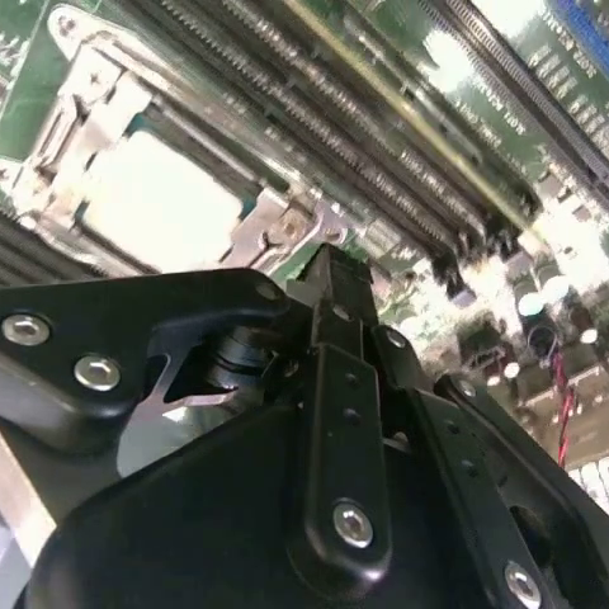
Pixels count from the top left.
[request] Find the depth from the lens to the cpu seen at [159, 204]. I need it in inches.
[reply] That's 6.2 inches.
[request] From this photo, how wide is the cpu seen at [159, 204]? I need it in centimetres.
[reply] Something like 4.8 centimetres.
